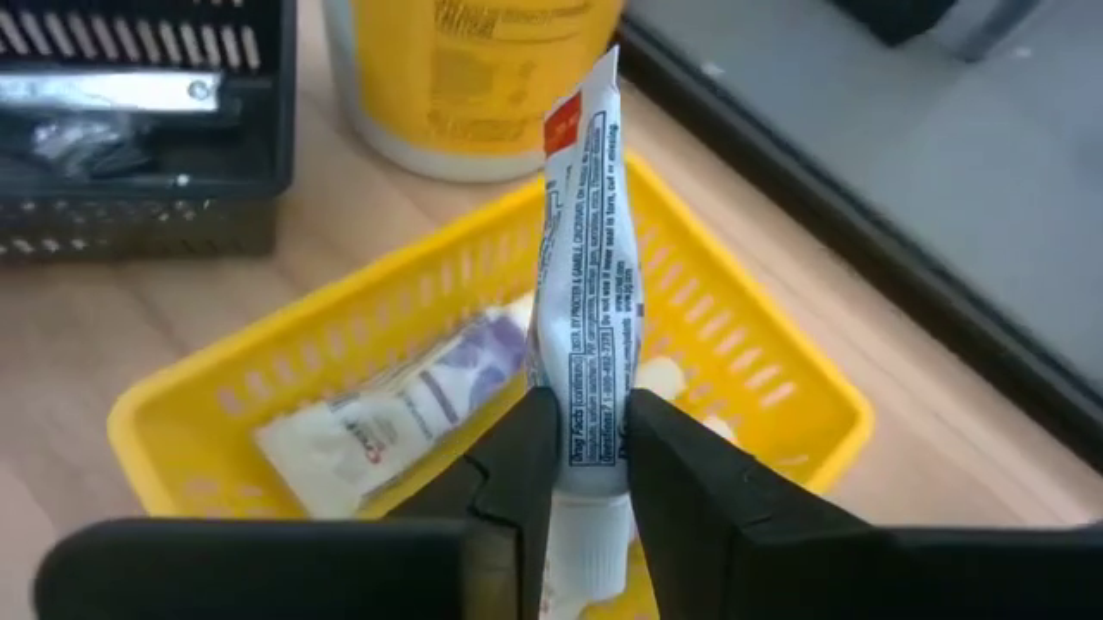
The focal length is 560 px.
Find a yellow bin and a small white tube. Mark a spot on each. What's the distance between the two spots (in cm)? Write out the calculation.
Yellow bin: at (759, 347), depth ~ 16.8 cm
Small white tube: at (585, 259), depth ~ 10.4 cm
Gap in the image plane ~ 6.0 cm
Depth gap = 16.8 - 10.4 = 6.4 cm
Total distance = sqrt(gap in the image plane**2 + depth gap**2) = sqrt(6.0**2 + 6.4**2) = 8.8 cm
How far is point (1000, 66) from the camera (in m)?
1.65
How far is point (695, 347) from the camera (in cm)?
18.5
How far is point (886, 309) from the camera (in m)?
0.25
